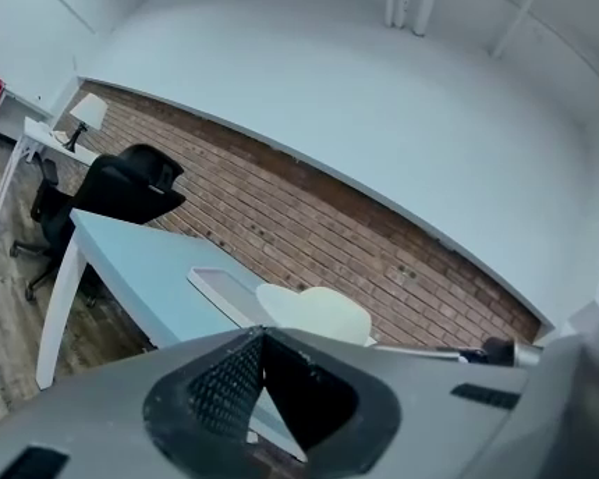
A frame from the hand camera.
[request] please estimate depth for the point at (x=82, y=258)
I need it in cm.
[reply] 38.9 cm
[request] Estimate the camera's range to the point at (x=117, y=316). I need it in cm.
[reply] 102.8 cm
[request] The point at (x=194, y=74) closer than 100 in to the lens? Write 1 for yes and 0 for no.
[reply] 1
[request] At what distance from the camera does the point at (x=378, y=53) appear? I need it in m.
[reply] 1.114 m
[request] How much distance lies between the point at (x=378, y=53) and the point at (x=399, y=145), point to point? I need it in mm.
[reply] 756 mm
